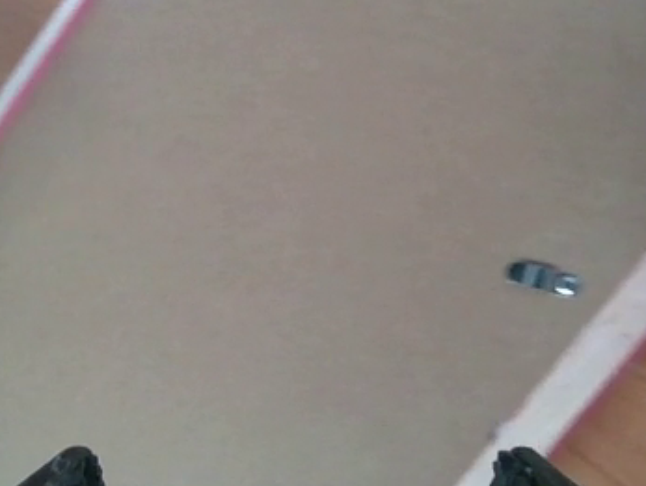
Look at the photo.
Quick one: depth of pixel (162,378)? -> 31.8 centimetres.
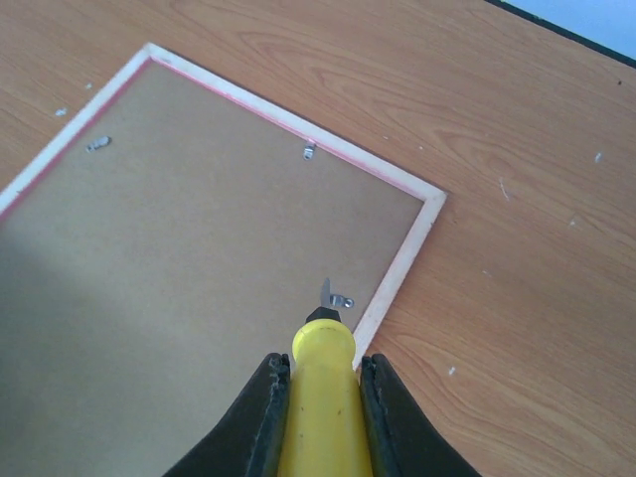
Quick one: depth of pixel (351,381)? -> 7.7 centimetres.
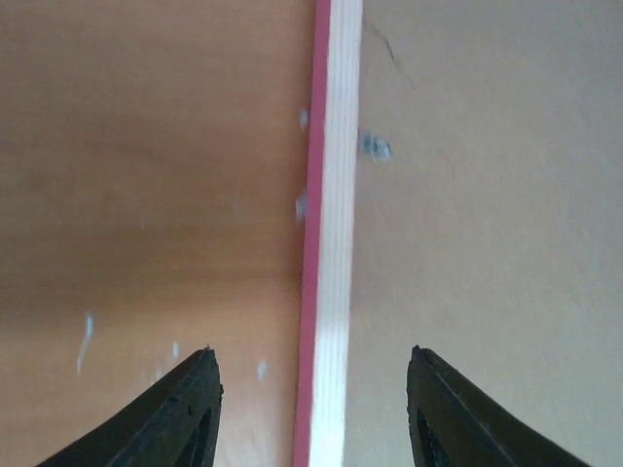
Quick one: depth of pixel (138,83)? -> 14.5 centimetres.
